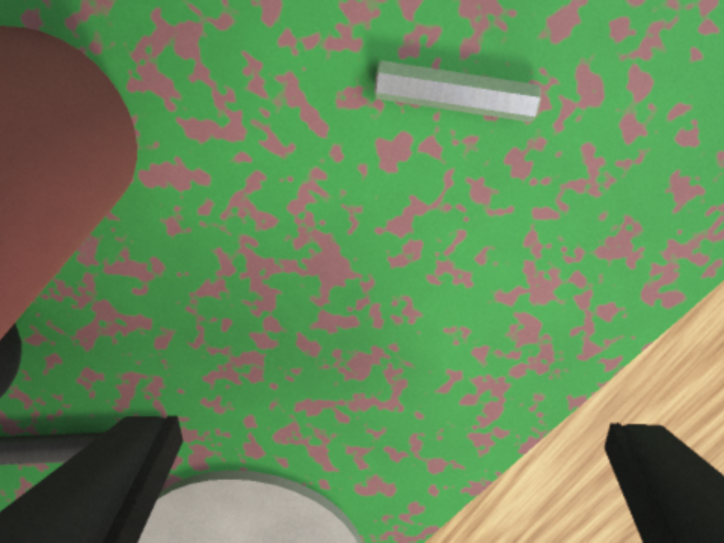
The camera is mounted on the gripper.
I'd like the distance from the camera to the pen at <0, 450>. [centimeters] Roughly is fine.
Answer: 20 centimeters.
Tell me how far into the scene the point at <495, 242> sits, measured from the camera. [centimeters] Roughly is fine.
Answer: 15 centimeters.
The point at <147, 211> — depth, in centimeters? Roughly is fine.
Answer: 16 centimeters.
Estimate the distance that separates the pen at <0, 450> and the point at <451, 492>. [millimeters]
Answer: 150 millimeters.
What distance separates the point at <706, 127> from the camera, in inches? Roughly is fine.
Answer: 5 inches.
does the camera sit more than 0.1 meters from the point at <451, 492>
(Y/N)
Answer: Y.
